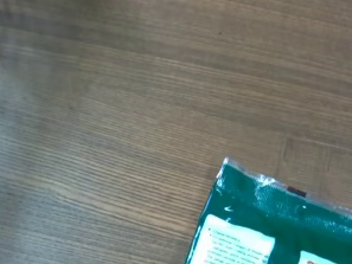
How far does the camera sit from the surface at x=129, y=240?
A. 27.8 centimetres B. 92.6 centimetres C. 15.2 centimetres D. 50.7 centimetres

A

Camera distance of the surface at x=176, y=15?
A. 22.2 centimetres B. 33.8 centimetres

B

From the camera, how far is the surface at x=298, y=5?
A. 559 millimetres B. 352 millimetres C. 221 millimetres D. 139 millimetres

B

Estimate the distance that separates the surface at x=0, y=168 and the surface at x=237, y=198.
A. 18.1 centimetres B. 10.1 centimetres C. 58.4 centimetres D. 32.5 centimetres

A

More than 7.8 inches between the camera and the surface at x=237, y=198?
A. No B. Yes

B

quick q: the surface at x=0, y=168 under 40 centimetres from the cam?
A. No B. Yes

B

